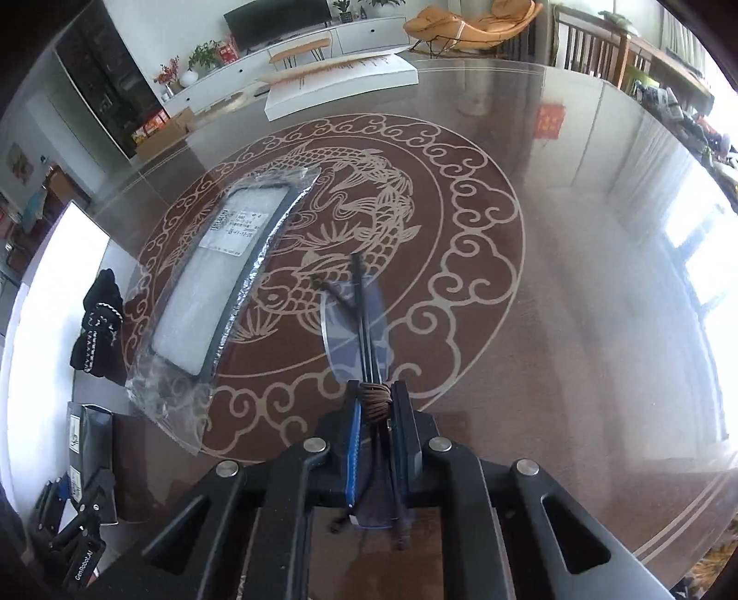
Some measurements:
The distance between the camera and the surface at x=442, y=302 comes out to 153 mm.
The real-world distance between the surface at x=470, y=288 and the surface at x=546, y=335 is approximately 51 mm.
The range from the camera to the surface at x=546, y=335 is 134 mm.
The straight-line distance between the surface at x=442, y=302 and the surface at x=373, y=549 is 136 mm.
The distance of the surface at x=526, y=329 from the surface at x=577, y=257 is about 69 mm.
